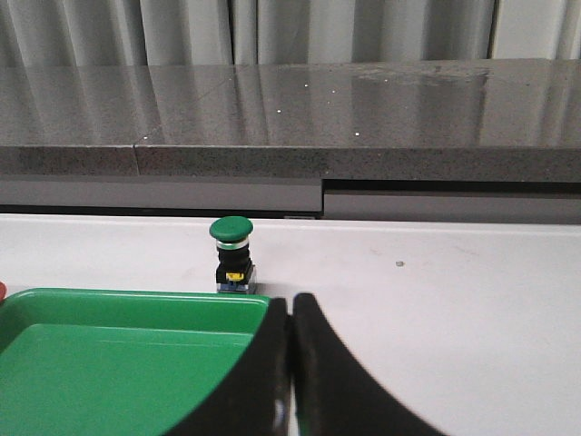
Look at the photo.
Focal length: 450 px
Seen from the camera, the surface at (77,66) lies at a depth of 1.050 metres.
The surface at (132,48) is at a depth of 1.033 metres.
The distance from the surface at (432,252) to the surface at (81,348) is 0.351 metres.
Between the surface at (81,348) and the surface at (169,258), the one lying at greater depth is the surface at (169,258).
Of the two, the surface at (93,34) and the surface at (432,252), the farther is the surface at (93,34).
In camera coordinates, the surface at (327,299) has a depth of 0.418 metres.
